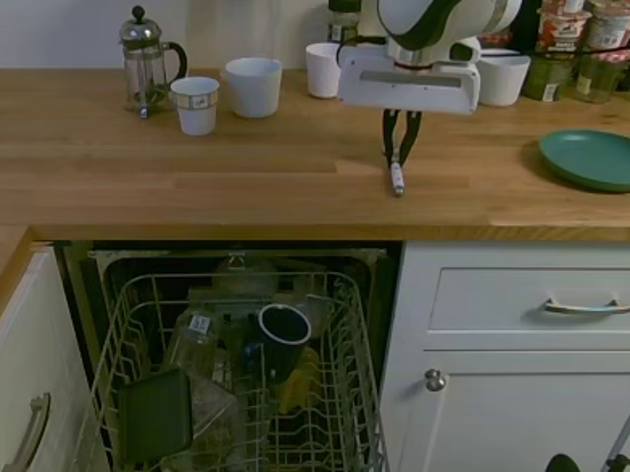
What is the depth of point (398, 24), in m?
0.716
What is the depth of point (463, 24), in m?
0.722
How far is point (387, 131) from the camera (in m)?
0.952
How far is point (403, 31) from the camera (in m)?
0.717
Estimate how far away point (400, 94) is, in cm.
90.7
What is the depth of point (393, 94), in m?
0.908
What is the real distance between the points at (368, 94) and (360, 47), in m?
0.064
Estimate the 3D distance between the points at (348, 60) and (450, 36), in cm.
18.6
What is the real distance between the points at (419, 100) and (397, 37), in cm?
19.3
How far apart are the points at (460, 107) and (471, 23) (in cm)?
19.0
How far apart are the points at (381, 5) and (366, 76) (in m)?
0.173
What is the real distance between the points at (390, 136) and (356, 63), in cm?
12.4
